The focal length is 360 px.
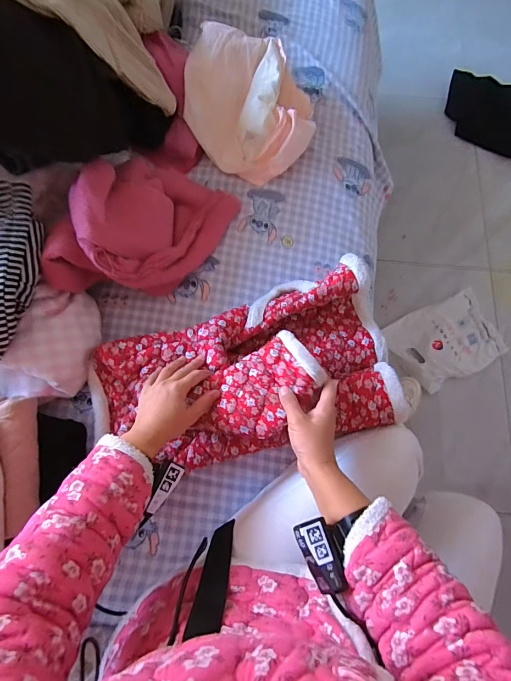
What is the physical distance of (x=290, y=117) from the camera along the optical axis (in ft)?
2.315

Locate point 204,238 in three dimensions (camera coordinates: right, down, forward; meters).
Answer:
(-0.102, -0.206, 0.715)

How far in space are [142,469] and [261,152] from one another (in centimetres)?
64.0

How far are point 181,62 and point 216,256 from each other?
18.07 inches

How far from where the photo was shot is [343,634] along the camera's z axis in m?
0.351

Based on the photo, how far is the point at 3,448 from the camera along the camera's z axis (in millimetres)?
516

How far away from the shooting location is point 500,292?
1.578m

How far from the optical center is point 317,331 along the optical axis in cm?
64.0

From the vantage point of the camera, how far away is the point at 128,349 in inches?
23.15

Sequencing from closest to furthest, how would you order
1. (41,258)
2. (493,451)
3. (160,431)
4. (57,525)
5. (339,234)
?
(57,525) < (160,431) < (41,258) < (339,234) < (493,451)

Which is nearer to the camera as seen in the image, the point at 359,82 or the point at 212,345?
the point at 212,345

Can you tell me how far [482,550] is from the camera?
0.558 metres

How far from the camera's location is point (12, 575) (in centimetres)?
31.5

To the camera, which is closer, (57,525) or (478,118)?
(57,525)

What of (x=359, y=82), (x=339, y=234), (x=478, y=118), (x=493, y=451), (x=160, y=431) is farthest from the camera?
(x=478, y=118)

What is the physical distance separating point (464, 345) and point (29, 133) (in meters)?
1.304

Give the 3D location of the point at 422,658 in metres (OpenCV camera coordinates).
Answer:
(0.145, 0.276, 0.309)

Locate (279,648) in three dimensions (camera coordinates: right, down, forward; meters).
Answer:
(0.017, 0.216, 0.249)

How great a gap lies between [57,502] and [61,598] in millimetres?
90

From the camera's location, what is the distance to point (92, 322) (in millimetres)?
630

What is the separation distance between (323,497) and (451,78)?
205.2 cm

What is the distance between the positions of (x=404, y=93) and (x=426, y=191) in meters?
0.509

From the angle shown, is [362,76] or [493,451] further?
[493,451]
